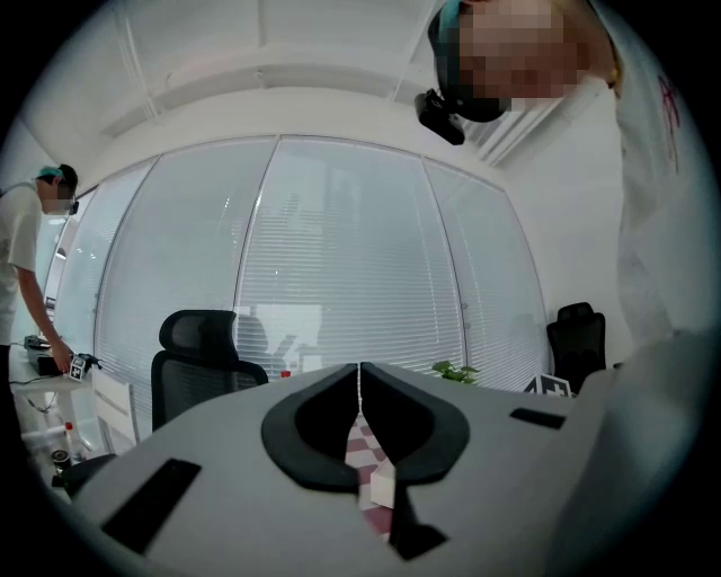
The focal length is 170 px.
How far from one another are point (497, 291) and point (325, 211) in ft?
3.884

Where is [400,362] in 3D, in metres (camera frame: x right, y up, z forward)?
(0.185, -0.350, 0.709)

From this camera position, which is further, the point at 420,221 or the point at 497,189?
the point at 497,189

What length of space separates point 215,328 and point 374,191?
1.022 meters

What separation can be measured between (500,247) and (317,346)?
1.443 meters

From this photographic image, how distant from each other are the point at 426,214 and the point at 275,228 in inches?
34.11

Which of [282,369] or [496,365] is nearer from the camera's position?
[282,369]

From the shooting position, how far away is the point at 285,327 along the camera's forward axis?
650 millimetres

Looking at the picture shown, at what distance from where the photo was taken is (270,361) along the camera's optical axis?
0.601 meters

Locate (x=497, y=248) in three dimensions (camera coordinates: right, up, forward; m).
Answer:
(1.044, 0.271, 1.062)

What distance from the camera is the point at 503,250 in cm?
107.7

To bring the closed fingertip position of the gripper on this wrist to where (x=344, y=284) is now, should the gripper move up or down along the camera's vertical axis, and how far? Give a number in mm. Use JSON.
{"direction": "up", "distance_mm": 52}

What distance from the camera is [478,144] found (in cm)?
155.0

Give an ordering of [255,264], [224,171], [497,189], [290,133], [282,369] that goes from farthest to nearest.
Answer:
1. [497,189]
2. [290,133]
3. [224,171]
4. [255,264]
5. [282,369]

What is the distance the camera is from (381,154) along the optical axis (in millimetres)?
1051

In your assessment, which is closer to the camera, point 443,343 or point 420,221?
point 443,343

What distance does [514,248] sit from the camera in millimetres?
1127

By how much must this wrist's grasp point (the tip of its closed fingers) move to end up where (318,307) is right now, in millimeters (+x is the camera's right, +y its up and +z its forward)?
(-180, -43, 590)

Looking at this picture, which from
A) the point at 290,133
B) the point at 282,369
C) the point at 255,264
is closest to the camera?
the point at 282,369

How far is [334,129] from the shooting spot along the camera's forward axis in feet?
3.399

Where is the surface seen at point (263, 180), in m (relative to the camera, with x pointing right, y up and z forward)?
(-0.540, 0.583, 0.794)

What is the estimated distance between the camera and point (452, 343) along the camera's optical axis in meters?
0.788

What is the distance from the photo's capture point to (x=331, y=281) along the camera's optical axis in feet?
2.432

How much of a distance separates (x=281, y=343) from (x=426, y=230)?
95.4 cm

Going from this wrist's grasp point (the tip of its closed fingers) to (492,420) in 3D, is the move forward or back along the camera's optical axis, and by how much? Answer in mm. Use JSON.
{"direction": "back", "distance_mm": 64}

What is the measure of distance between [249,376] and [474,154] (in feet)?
8.620

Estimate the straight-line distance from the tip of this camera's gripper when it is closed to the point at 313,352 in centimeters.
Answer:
61.4
